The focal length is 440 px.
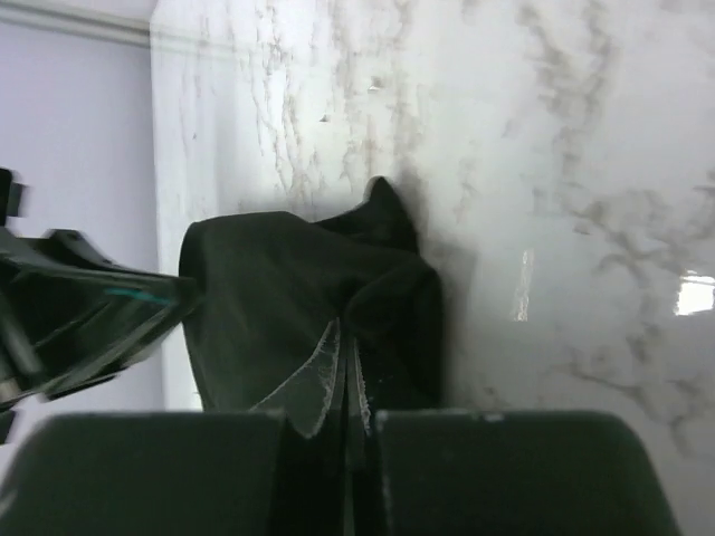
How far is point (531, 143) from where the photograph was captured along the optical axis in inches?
3.67

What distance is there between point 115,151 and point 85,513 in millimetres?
741

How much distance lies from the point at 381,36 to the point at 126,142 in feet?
2.120

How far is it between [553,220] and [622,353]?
1.13 inches

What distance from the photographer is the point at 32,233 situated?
62.5cm

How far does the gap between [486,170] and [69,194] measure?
705mm

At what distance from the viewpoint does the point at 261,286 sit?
0.188 m

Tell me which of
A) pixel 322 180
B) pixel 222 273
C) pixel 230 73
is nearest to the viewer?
pixel 322 180

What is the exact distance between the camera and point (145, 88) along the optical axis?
26.00 inches

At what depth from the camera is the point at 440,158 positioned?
11.8 centimetres

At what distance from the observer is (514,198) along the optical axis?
0.098 meters

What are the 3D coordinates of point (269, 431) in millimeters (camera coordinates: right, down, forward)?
(-7, 12, 33)

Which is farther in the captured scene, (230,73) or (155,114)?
(155,114)

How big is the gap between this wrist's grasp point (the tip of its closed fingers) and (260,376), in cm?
7.1

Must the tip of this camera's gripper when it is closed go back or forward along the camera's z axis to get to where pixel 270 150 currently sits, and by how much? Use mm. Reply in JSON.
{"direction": "forward", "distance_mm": 80}

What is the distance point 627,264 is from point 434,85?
70 mm

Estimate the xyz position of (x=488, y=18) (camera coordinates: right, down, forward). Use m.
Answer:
(0.031, -0.059, 0.101)

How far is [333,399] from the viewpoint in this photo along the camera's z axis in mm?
82

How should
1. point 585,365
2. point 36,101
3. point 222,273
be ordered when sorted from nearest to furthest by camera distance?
point 585,365, point 222,273, point 36,101

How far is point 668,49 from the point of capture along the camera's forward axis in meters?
0.070

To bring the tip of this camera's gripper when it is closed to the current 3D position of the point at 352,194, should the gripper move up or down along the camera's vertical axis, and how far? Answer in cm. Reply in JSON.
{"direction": "up", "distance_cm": 4.8}

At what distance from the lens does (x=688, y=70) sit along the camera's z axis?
0.068 meters

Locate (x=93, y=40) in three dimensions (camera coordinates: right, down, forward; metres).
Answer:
(-0.374, -0.326, 0.616)

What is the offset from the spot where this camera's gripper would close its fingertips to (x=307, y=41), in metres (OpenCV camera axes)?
(-0.018, -0.117, 0.034)

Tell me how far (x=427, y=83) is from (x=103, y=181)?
674 mm

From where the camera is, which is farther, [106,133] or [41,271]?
[106,133]
